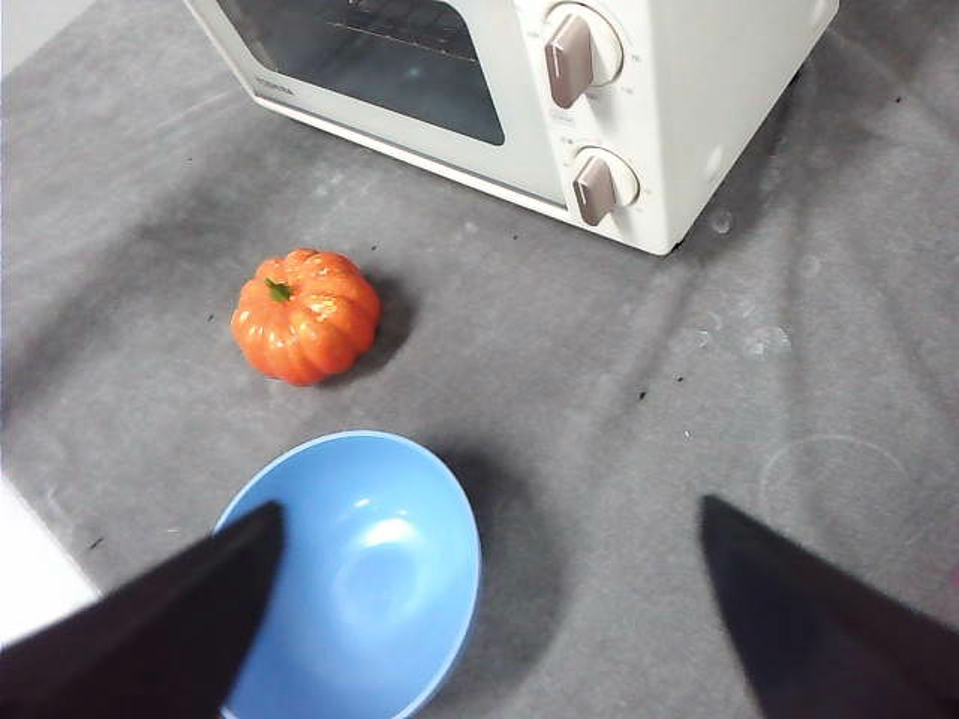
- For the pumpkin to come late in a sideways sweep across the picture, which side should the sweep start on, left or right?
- Right
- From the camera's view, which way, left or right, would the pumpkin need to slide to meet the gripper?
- Right
